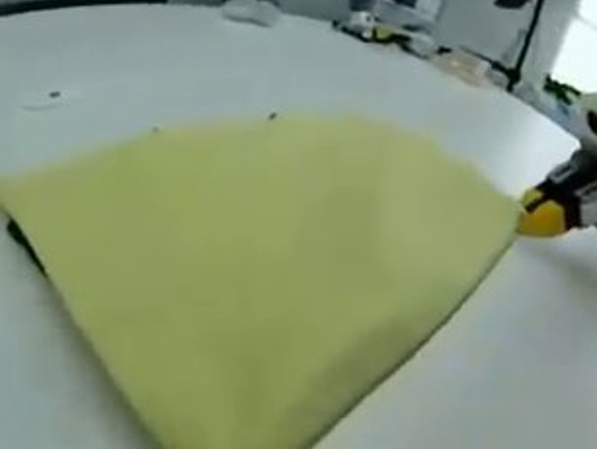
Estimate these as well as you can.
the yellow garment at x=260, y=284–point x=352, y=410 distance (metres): 0.067
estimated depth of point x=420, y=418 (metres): 0.161
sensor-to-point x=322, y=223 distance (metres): 0.232
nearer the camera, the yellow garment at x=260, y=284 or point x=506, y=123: yellow garment at x=260, y=284
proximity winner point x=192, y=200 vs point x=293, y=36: point x=192, y=200
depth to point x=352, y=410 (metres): 0.154
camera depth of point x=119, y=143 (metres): 0.258
